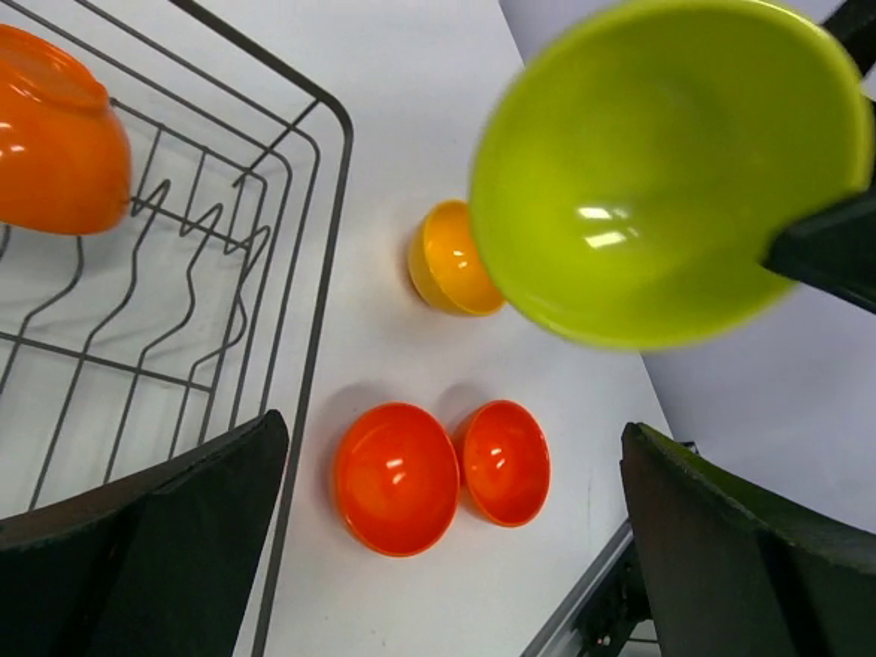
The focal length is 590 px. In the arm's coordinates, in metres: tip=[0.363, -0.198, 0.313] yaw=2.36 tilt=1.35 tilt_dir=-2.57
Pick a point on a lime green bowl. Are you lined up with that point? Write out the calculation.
Lime green bowl: pixel (678, 127)
Spot straight below the gripper: (128, 519)
Error right in the picture: about 0.046 m
Error up in the picture: about 0.095 m
Picture right, in the arm's axes = (cos(yaw), sin(yaw)) = (cos(2.36), sin(2.36)) = (-0.710, 0.704)
Picture up, in the arm's axes = (-sin(yaw), cos(yaw)) = (-0.704, -0.710)
Move = error right * picture right + error up * picture up = 0.046 * (-0.710, 0.704) + 0.095 * (-0.704, -0.710) = (-0.100, -0.035) m
New position = tip + move = (0.363, -0.198) + (-0.100, -0.035) = (0.263, -0.233) m
Length of the move = sqrt((-0.100)^2 + (-0.035)^2) = 0.106 m
Lined up (within 0.02 m)? 0.106 >= 0.02, so no
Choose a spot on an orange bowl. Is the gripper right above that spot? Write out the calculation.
Orange bowl: pixel (396, 462)
Spot straight below the gripper: (128, 519)
Error right in the picture: about 0.181 m
Error up in the picture: about 0.059 m
Picture right, in the arm's axes = (cos(yaw), sin(yaw)) = (cos(2.36), sin(2.36)) = (-0.710, 0.704)
Picture up, in the arm's axes = (-sin(yaw), cos(yaw)) = (-0.704, -0.710)
Move = error right * picture right + error up * picture up = 0.181 * (-0.710, 0.704) + 0.059 * (-0.704, -0.710) = (-0.170, 0.086) m
New position = tip + move = (0.363, -0.198) + (-0.170, 0.086) = (0.193, -0.112) m
Length of the move = sqrt((-0.170)^2 + 0.086^2) = 0.191 m
Lined up (within 0.02 m)? 0.191 >= 0.02, so no
